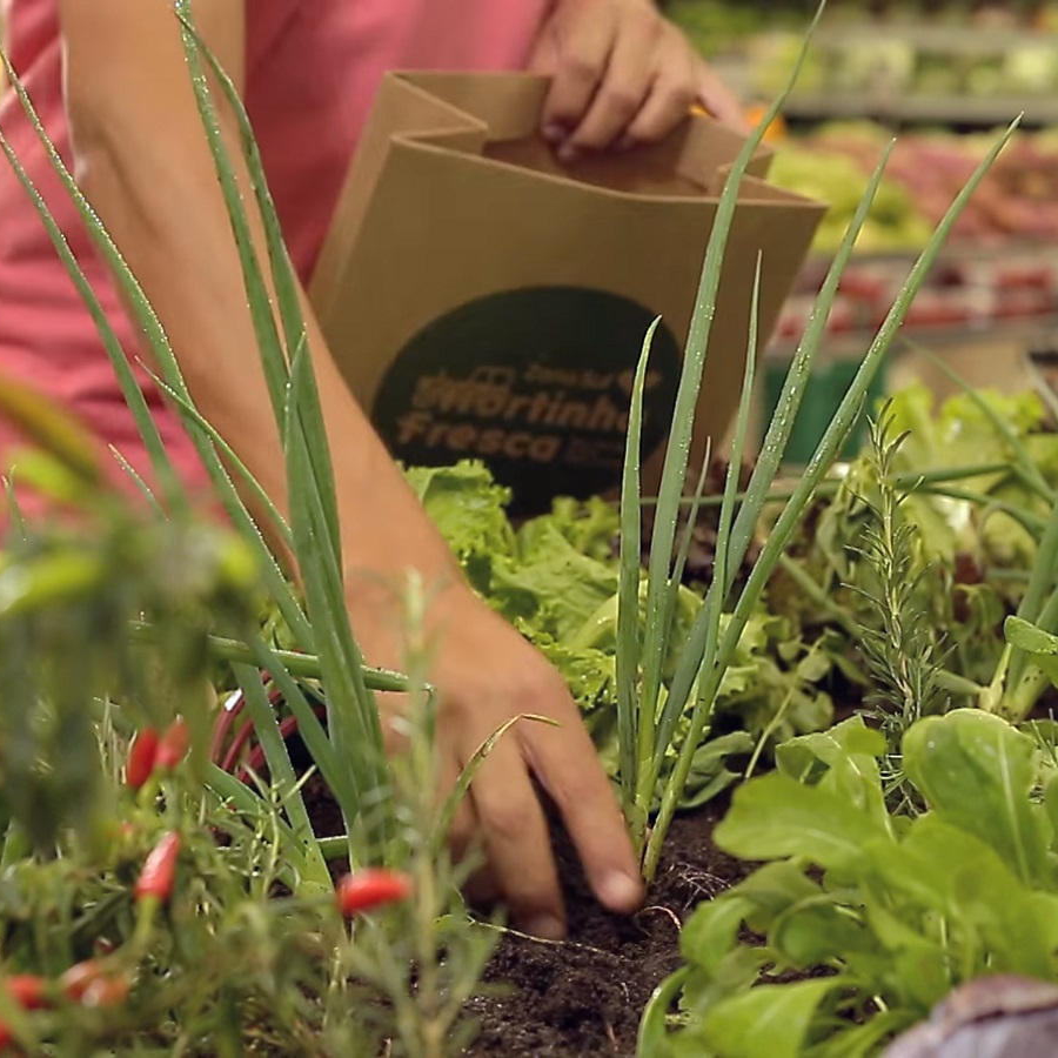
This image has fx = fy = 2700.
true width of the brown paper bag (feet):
0.8
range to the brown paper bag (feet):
4.8
